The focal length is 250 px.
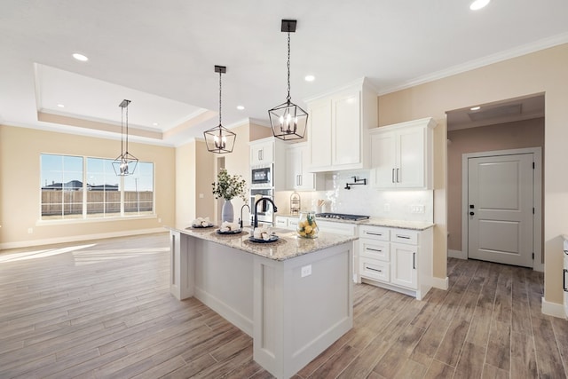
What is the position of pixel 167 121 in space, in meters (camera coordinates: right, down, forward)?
(-3.11, -1.82, 6.53)

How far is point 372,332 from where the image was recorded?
243 centimetres

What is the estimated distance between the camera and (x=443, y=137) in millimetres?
3439

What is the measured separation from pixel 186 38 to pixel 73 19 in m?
1.01

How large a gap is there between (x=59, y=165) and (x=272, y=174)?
596cm

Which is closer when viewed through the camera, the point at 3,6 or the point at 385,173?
the point at 3,6

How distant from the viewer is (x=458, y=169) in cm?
515

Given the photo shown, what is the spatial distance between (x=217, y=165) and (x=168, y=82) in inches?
165

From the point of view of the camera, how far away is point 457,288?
350 cm

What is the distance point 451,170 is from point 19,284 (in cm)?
787

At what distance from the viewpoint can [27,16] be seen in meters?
2.29

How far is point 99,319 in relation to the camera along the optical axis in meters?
2.69

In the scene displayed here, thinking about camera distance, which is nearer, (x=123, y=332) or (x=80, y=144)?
(x=123, y=332)

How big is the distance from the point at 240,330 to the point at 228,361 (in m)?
0.45

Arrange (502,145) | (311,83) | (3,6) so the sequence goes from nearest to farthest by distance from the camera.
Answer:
(3,6) → (311,83) → (502,145)

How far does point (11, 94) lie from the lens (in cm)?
412

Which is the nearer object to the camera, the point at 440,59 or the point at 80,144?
the point at 440,59

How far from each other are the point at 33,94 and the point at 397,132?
19.7 ft

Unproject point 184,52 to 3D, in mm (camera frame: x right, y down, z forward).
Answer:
(-1194, -1634, 2934)

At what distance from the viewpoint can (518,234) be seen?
4500 mm

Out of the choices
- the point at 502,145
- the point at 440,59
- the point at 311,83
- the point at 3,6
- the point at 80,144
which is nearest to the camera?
the point at 3,6

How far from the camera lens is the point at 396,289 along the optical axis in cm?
340

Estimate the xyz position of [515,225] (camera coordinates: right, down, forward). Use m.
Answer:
(4.29, 0.67, 4.55)
